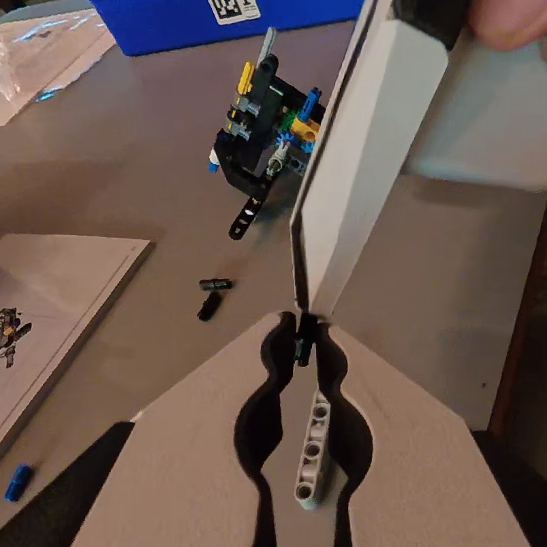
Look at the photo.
Which is further into the scene, the spot at (x=133, y=181) or the spot at (x=449, y=309)?
The spot at (x=133, y=181).
Tell me the distance from the viewpoint to the spot at (x=324, y=410).
201 mm.
Please compare the spot at (x=443, y=373) and the spot at (x=494, y=453) and say which is nearer to the camera.
The spot at (x=494, y=453).
Give the 3D distance separating the spot at (x=449, y=309) and the spot at (x=155, y=473).
167 mm.
Calculate the distance from the spot at (x=494, y=453) to the spot at (x=324, y=410).
122 mm.
